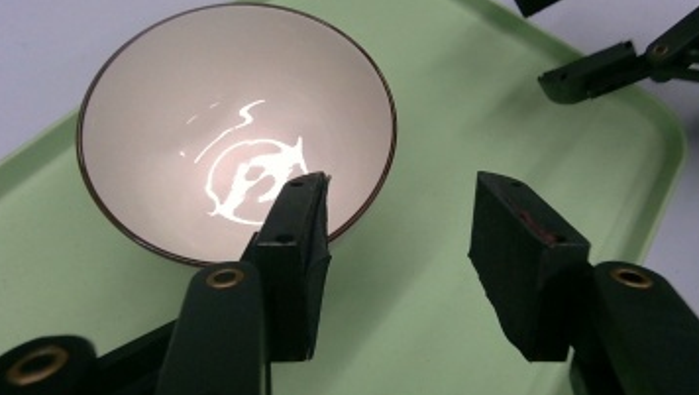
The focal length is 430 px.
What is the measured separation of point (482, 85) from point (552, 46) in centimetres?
7.0

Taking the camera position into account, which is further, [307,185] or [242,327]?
[307,185]

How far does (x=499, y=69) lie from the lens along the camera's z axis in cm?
32.3

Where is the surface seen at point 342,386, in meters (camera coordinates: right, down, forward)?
(-0.003, 0.099, 0.224)

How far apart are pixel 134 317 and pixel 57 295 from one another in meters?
0.03

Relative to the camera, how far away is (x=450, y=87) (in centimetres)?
31.2

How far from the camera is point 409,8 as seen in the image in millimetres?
335

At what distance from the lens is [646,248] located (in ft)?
0.84

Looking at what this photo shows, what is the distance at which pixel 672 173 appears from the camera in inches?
11.25

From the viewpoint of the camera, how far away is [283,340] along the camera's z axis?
0.273ft

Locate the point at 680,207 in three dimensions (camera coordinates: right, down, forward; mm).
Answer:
(229, 7, 287)

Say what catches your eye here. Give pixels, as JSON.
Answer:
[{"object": "bowl", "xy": [228, 120]}]

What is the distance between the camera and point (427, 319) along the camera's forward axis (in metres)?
0.25

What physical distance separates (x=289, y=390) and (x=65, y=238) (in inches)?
5.13

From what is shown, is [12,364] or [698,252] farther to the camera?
[698,252]

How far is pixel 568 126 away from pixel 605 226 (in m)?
0.08

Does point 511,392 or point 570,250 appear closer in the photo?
point 570,250

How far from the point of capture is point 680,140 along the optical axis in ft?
0.98
